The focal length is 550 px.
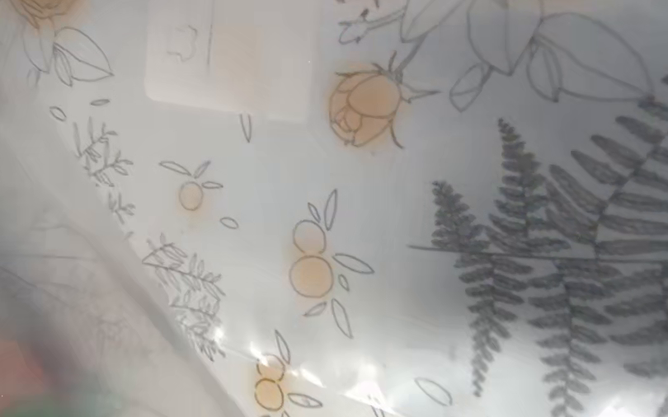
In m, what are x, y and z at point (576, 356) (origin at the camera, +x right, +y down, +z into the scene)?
(0.054, 0.031, 0.130)

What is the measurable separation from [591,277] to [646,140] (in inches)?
1.14

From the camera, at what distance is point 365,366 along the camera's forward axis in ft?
0.488

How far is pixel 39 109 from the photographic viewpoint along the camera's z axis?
0.180 meters

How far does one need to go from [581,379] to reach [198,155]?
0.112m

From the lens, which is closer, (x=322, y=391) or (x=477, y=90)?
(x=477, y=90)

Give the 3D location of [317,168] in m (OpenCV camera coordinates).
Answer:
(-0.005, -0.010, 0.147)

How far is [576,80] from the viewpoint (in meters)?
0.123

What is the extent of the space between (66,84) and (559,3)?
0.145 meters

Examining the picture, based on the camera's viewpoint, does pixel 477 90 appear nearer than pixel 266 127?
Yes

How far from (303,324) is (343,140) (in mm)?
49

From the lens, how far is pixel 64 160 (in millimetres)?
179

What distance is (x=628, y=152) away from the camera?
4.78 inches

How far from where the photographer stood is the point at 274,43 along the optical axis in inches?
5.76

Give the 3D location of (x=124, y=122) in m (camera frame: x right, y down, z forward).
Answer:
(-0.066, -0.025, 0.167)

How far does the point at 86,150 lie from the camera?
0.573ft

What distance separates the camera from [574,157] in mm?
125

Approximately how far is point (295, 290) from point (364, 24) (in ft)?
0.223

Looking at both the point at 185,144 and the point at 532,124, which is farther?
the point at 185,144

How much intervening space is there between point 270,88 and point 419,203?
0.160 ft

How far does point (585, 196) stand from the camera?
4.93 inches
